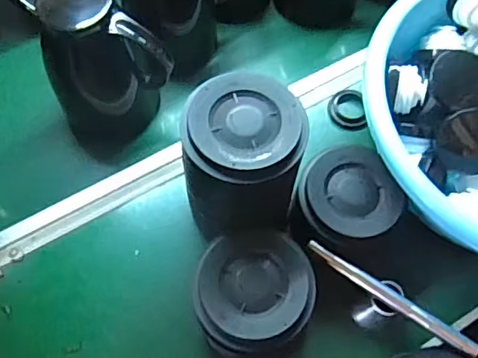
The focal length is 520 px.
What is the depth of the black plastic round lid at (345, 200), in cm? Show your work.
Edges: (297, 193), (404, 194)
Physical size ≈ 12.0 cm
Apparent size = √((404 - 297)² + (194 - 193)²) = 107 px
Depth = focal length · physical size / apparent size = 520 · 12.0 / 107 = 58.3 cm
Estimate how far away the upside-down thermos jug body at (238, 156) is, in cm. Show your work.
Edges: (244, 72), (244, 230)
Physical size ≈ 17.3 cm
Apparent size = 230 - 72 = 158 px
Depth = focal length · physical size / apparent size = 520 · 17.3 / 158 = 56.9 cm
